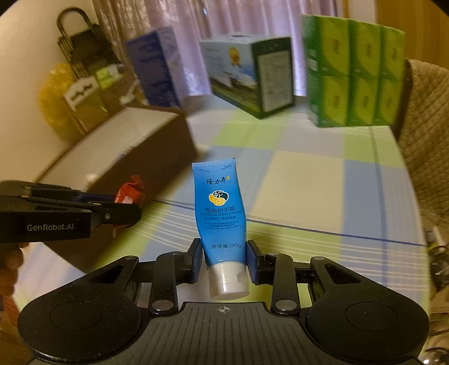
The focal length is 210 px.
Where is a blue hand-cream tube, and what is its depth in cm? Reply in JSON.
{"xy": [219, 204], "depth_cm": 16.4}
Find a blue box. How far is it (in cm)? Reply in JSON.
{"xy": [153, 53], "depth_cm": 42.6}
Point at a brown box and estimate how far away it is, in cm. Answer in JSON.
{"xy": [159, 157], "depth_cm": 36.7}
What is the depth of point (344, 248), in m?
0.257
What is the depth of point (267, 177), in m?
0.376
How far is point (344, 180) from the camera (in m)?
0.335
